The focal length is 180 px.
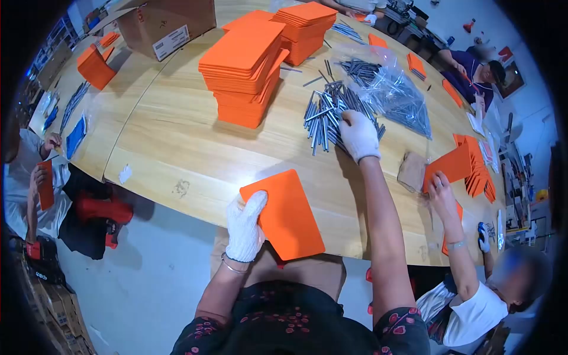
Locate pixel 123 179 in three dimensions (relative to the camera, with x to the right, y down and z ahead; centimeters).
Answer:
(-41.0, -2.2, 33.1)

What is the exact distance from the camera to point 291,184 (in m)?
0.288

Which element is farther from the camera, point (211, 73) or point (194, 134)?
point (194, 134)

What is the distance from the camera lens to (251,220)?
0.937 ft

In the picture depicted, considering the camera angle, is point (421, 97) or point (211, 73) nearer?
point (211, 73)

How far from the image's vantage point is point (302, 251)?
35.8cm

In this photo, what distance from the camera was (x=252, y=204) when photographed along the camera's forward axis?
0.934ft

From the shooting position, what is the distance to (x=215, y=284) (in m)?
0.316

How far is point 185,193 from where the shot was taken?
1.150 ft

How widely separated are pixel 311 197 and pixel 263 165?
0.124 m

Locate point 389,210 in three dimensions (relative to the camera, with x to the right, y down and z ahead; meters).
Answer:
(0.204, 0.045, 0.310)

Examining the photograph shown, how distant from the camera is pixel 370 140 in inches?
13.15

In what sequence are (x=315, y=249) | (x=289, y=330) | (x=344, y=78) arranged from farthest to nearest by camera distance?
1. (x=344, y=78)
2. (x=315, y=249)
3. (x=289, y=330)

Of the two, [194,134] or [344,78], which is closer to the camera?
[194,134]

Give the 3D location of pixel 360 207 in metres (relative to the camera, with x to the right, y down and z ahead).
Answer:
(0.180, 0.047, 0.402)

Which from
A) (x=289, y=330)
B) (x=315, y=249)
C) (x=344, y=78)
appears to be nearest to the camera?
(x=289, y=330)

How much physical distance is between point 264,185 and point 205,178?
154mm

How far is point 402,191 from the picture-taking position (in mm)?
433

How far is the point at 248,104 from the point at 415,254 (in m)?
0.574

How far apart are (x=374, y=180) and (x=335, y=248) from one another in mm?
168

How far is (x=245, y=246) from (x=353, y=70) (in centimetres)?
61.5

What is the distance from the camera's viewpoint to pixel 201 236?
957mm

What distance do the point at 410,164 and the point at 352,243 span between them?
28.4 cm
